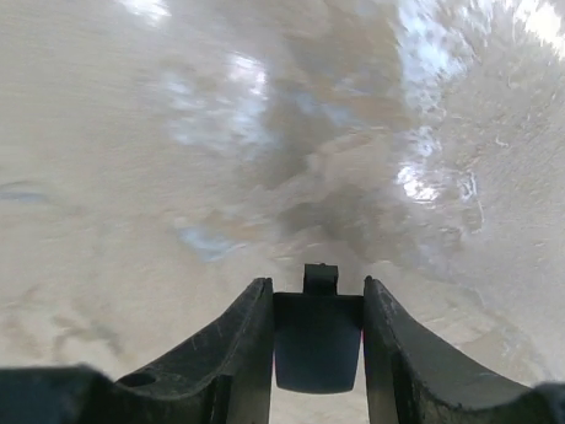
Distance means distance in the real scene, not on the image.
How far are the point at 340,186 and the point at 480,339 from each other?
0.306 ft

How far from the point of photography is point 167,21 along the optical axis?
0.481 feet

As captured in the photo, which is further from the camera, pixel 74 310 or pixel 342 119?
pixel 74 310

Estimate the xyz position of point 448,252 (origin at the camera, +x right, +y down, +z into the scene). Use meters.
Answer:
(0.062, 0.015, 0.175)

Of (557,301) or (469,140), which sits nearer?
(469,140)

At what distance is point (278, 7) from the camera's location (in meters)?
0.141

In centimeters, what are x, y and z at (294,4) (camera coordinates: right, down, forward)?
(0.4, -5.9, 14.0)

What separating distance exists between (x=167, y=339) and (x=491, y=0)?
0.177 m

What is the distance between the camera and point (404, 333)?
0.315 feet

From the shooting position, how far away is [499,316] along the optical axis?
188 mm

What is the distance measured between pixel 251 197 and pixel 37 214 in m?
0.081

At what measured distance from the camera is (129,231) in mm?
186

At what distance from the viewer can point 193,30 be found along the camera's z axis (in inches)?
5.78

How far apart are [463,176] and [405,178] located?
20 millimetres

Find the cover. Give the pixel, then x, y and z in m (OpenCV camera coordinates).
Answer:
(317,353), at (0.011, 0.043, 0.146)

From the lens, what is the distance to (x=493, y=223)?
0.549 ft

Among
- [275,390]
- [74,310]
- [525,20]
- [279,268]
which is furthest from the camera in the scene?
[74,310]

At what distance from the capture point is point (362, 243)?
17.7 cm
